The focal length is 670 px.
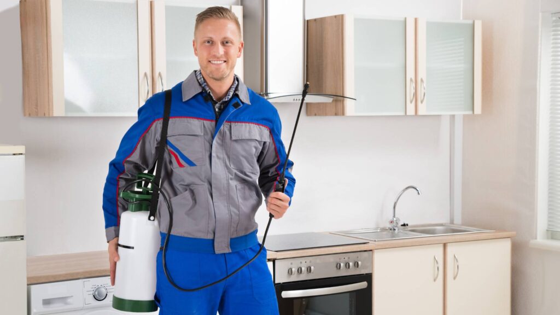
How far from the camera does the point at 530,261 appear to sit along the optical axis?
411 cm

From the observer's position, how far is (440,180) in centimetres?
456

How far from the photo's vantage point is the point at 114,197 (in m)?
2.33

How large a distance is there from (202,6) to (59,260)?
4.75ft

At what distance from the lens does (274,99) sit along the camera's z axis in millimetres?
3537

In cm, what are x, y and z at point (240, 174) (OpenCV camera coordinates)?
(-14, 6, 231)

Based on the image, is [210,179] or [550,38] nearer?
[210,179]

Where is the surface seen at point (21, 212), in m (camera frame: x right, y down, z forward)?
(-1.07, 0.23, 2.76)

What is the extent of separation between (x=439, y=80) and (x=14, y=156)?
8.13 ft

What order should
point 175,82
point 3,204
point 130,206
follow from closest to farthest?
1. point 130,206
2. point 3,204
3. point 175,82

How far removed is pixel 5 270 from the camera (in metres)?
2.75

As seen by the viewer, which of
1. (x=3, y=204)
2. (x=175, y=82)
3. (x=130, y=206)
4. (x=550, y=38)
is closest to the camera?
(x=130, y=206)

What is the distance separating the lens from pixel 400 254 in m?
3.72

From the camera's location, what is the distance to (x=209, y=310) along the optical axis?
2.24 meters

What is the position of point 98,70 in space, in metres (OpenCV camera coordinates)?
(-0.86, -0.41, 3.17)

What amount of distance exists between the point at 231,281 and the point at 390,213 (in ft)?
7.53

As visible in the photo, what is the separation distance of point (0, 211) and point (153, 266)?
2.82 feet

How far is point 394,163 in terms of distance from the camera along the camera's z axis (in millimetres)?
4379

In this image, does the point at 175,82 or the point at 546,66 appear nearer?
the point at 175,82

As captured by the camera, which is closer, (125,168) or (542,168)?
(125,168)

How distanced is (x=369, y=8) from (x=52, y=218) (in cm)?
228

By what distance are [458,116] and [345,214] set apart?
3.55 feet

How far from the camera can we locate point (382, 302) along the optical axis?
145 inches
